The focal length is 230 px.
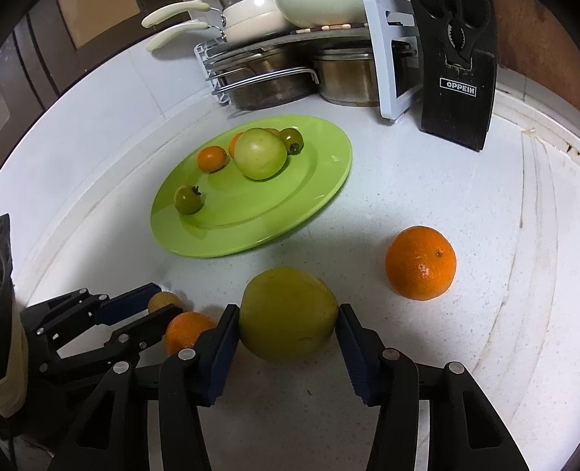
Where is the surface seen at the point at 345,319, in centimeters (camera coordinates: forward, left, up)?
(9.9, -2.5, -3.8)

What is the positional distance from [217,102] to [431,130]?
45.3 centimetres

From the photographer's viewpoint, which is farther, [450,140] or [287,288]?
[450,140]

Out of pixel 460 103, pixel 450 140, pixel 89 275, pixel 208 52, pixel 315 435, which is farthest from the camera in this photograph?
pixel 208 52

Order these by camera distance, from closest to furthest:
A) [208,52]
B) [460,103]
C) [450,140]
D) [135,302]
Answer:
[135,302]
[460,103]
[450,140]
[208,52]

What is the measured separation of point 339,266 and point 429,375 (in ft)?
0.310

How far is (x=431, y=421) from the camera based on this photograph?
0.051 m

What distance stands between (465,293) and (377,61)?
0.746 ft

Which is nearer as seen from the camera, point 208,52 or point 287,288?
point 287,288

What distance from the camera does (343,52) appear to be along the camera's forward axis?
9.30 inches

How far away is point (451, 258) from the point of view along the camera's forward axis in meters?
0.101

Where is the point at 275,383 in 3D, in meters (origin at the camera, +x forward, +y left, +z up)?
(0.113, 0.008, -0.083)

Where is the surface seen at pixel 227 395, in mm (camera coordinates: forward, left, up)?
(113, 38, -95)

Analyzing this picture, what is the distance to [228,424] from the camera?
0.100 meters

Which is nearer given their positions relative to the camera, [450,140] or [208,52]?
[450,140]

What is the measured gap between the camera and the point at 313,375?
11.2 cm

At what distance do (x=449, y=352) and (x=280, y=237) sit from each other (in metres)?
0.142

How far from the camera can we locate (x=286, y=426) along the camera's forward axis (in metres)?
0.095

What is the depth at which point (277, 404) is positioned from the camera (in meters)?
0.105

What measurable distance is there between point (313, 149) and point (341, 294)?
0.153 metres

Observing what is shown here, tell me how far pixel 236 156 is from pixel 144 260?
0.142 meters

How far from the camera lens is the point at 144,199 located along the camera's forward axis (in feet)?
0.962

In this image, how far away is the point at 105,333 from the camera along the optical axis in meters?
0.163
